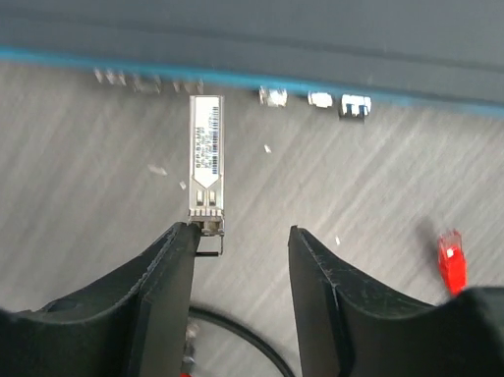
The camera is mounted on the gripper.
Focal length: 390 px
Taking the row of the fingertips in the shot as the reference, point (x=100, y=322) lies below it.
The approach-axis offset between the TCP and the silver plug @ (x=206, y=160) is 1.0 inches.
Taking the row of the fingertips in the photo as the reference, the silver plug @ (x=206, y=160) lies above it.
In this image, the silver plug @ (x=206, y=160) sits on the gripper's left.
